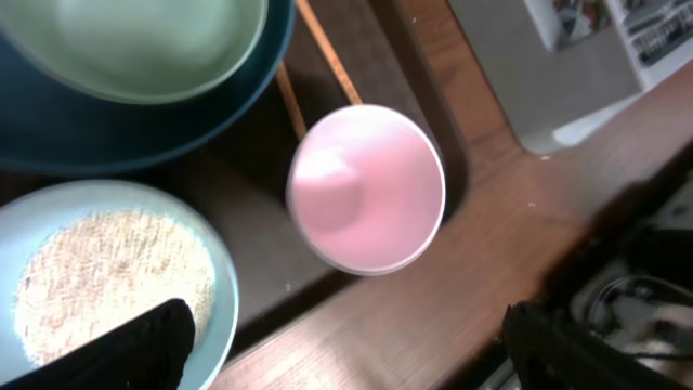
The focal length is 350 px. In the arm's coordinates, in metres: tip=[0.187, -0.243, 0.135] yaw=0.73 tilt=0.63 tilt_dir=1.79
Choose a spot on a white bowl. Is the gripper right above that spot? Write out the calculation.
White bowl: pixel (41, 212)
Going straight down, the gripper lands at: (275, 264)
Error right in the picture ≈ -0.108 m
Error up in the picture ≈ 0.029 m
Picture right, in the arm's axes = (cos(yaw), sin(yaw)) = (cos(0.73), sin(0.73)) = (0.745, 0.667)
Picture up, in the arm's axes = (-sin(yaw), cos(yaw)) = (-0.667, 0.745)
Move = error right × picture right + error up × picture up = -0.108 × (0.745, 0.667) + 0.029 × (-0.667, 0.745) = (-0.100, -0.050) m
Target = tip + move = (0.187, -0.243) + (-0.100, -0.050) = (0.087, -0.293) m
Length of the move = √((-0.100)² + (-0.050)²) = 0.112 m
Lined up (within 0.02 m)? 0.112 ≥ 0.02, so no
